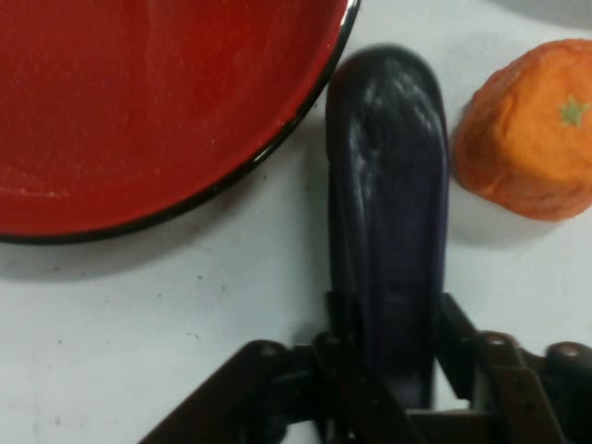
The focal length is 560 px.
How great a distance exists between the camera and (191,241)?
0.236m

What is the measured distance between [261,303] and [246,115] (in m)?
0.078

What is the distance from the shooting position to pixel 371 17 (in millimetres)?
237

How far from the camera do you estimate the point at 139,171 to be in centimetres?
22.9

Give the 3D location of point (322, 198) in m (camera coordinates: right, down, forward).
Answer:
(0.011, -0.010, 0.233)

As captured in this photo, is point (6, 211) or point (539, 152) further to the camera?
point (6, 211)

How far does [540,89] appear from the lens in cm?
17.6

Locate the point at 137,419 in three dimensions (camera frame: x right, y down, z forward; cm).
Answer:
(-6.6, 8.2, 23.2)

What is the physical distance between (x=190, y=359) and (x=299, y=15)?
147mm

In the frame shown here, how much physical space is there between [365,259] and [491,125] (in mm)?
67

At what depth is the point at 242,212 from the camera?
23.5 centimetres

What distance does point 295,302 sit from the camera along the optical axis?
23.1 cm

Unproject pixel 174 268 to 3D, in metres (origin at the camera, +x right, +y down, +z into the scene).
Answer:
(-0.051, 0.020, 0.235)

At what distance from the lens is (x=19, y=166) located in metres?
0.232

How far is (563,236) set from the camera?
0.226 metres

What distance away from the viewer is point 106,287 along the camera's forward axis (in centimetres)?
23.7

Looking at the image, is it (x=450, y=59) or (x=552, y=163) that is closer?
(x=552, y=163)

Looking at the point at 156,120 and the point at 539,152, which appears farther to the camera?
the point at 156,120

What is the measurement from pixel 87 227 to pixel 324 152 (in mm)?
97

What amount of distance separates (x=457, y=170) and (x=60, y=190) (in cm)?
16.0

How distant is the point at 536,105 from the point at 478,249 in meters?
0.070
